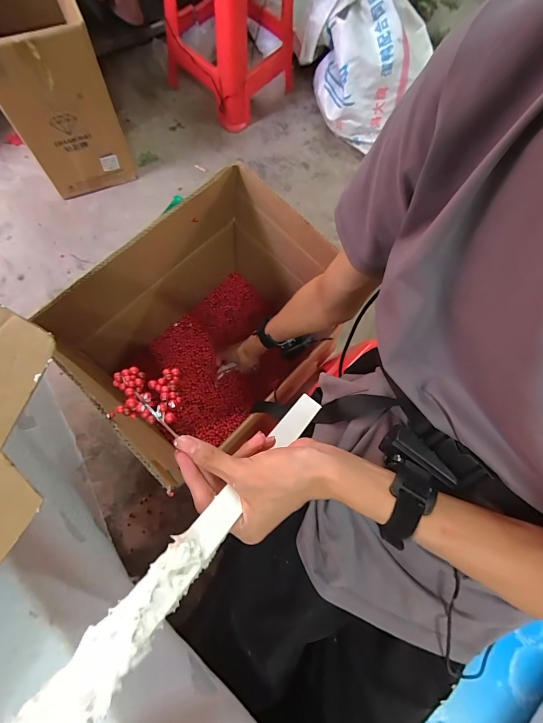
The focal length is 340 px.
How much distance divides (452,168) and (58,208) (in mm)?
1327

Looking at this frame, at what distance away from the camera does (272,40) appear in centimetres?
128.8

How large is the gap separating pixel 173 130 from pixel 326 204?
654 mm

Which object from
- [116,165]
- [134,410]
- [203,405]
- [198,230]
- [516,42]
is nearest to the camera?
[516,42]

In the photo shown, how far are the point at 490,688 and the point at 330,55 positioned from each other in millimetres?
1699

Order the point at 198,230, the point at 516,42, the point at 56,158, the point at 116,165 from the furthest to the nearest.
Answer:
1. the point at 116,165
2. the point at 56,158
3. the point at 198,230
4. the point at 516,42

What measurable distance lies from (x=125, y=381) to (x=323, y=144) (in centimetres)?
132.4

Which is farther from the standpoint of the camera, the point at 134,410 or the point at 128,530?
the point at 128,530

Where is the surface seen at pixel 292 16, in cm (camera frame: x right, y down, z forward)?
(7.3, -119.6, 119.3)

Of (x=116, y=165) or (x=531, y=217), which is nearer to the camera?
(x=531, y=217)

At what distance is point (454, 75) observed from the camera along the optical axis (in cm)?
18.6

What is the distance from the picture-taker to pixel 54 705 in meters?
0.183

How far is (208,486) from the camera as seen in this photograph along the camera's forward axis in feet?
0.947

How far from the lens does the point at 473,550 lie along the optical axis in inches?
10.43

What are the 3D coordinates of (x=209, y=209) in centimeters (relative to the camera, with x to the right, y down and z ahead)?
(-10.7, -26.3, 59.4)

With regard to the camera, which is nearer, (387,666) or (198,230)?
(387,666)

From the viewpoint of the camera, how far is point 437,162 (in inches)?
8.20

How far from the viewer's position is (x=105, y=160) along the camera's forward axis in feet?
3.576

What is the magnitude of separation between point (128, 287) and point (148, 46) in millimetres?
1350

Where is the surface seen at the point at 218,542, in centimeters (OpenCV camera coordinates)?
(-4.0, 13.6, 25.8)

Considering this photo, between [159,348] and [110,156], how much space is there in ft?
2.336

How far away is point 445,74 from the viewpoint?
0.625ft

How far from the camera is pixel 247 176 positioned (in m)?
0.561
